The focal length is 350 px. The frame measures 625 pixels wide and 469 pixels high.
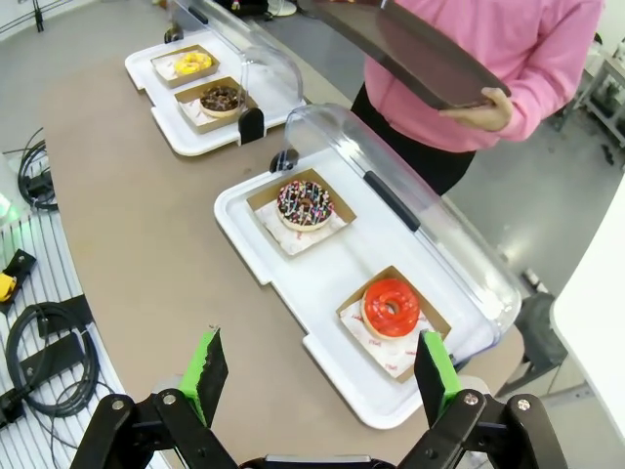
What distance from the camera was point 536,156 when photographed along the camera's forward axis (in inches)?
97.89

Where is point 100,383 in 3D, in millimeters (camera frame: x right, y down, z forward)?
(-393, 261, 535)

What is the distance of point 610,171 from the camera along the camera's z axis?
277.2 cm

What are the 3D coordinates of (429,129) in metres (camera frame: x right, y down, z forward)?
(0.265, -0.256, 0.751)

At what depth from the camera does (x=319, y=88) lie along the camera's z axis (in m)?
2.32

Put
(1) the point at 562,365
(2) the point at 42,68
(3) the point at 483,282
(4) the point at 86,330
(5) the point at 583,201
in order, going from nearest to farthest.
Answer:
(3) the point at 483,282 < (4) the point at 86,330 < (1) the point at 562,365 < (2) the point at 42,68 < (5) the point at 583,201

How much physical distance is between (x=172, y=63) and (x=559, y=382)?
6.910ft

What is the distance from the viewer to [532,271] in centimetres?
184.9

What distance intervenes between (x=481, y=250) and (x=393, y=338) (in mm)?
182

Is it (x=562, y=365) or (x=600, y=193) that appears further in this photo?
(x=600, y=193)

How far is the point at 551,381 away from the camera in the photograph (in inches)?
55.31

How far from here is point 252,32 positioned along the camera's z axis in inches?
23.72

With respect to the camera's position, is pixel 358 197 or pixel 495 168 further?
pixel 495 168

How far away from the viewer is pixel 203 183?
62.0cm

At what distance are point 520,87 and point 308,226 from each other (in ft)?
1.47

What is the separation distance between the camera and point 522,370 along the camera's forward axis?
1.34m

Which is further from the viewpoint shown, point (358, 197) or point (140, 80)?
point (140, 80)

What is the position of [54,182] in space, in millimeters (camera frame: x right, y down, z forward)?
(-518, -119, 568)

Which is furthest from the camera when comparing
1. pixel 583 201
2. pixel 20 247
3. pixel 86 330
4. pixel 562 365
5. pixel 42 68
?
pixel 583 201

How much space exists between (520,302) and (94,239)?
0.66m

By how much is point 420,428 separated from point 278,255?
1.142ft

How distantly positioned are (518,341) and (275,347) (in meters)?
0.44

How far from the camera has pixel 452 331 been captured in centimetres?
54.2
